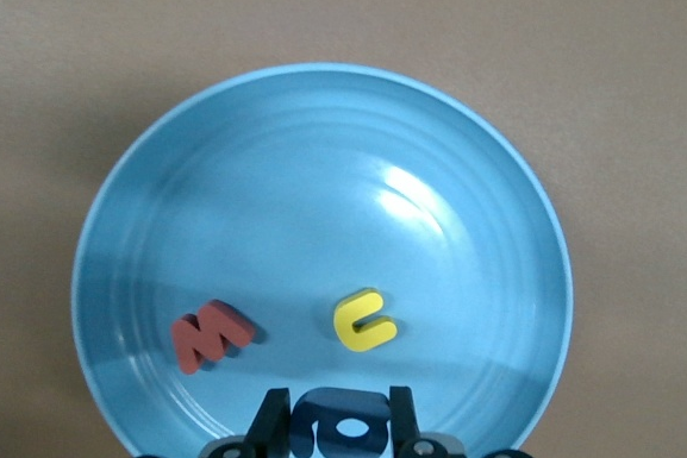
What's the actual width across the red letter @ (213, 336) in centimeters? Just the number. 2.3
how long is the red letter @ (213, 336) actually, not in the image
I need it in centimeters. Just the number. 3.2
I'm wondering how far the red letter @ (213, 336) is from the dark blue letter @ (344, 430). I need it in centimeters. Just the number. 8.0
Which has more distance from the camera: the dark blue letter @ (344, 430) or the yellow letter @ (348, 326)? yellow letter
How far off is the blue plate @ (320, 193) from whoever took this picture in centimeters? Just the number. 19.2
